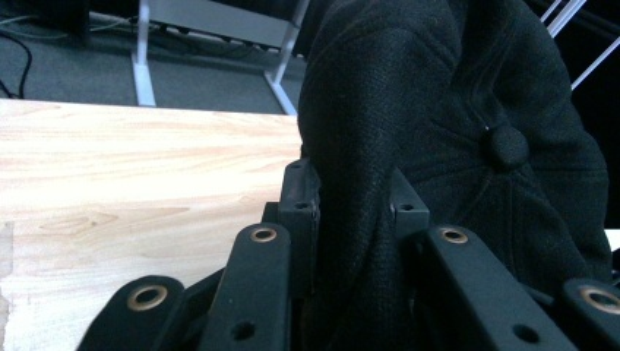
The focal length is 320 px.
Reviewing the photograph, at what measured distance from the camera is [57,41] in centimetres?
140.7

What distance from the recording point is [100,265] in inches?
11.16

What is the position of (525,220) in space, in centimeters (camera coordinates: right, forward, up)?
(12.5, 18.1, -2.6)

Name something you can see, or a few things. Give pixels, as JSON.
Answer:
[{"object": "small cloth button", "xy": [506, 146]}]

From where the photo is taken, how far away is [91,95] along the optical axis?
1.254 meters

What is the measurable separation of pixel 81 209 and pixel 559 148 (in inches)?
15.92

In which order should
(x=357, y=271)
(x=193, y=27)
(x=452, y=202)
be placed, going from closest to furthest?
(x=357, y=271) → (x=452, y=202) → (x=193, y=27)

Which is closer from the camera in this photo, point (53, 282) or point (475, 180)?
point (475, 180)

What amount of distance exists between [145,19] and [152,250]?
1386 mm

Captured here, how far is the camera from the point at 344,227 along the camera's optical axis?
0.080m

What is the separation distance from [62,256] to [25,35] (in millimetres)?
1618

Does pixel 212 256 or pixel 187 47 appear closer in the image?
pixel 212 256

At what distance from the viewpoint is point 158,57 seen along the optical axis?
1628 millimetres

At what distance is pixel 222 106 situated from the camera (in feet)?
5.048

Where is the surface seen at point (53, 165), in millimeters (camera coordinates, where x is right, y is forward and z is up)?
(-272, 335, 10)

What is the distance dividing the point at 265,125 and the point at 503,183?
16.64 inches

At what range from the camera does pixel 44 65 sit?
4.180 feet

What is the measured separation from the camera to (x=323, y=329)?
0.260 ft
